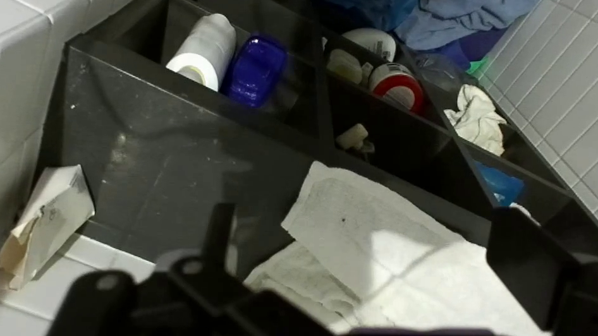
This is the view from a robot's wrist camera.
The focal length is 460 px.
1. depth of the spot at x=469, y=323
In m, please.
Depth: 0.547m.
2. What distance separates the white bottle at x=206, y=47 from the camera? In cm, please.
It's about 54.4cm away.
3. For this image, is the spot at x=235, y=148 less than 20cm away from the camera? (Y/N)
N
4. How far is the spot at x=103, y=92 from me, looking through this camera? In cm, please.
It's roughly 41.5cm from the lens.
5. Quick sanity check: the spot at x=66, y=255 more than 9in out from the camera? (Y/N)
Y
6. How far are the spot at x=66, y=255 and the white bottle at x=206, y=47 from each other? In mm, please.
It's about 278mm.
